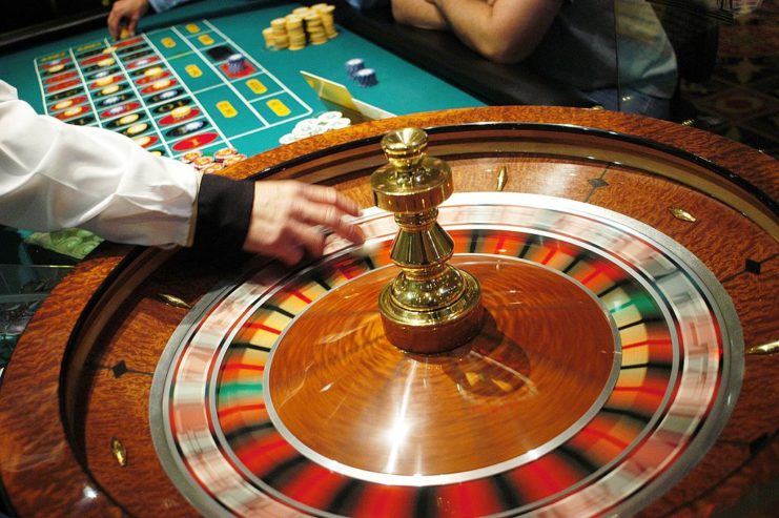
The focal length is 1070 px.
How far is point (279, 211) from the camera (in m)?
1.261
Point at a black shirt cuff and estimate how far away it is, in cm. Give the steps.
Position in the image: (223, 214)
Endpoints: (216, 253), (229, 179)
Size in pixels = √((229 - 216)² + (253 - 179)²) = 75 px
True size ≈ 9.0 cm
Distance = focal length · true size / size in pixels = 1070 · 9.0 / 75 = 128.4 cm
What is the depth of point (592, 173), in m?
1.310
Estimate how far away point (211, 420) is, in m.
1.066
